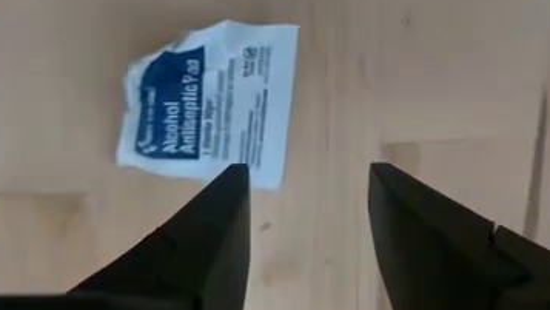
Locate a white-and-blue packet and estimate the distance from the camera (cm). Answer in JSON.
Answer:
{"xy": [207, 108], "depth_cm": 13.4}

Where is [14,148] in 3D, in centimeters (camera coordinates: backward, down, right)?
(-14.6, -0.2, -7.6)

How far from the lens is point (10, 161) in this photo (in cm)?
14.8

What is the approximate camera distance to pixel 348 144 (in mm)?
145

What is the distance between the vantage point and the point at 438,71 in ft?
0.440

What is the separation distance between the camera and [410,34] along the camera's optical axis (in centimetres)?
12.9

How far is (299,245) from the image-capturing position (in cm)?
16.2

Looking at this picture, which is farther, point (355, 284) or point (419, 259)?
point (355, 284)

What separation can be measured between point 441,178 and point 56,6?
11.8 cm

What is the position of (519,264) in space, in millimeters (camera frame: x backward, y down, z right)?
(-65, 14, 31)

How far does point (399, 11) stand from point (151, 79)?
68 mm

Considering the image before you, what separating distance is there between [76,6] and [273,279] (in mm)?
103

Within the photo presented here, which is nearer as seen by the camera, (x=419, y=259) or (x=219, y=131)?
(x=419, y=259)

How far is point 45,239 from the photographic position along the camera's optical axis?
16.2 cm

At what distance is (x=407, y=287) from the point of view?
0.088m

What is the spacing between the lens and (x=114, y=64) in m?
0.134

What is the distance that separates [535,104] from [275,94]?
73 mm

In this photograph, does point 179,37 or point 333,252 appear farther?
point 333,252
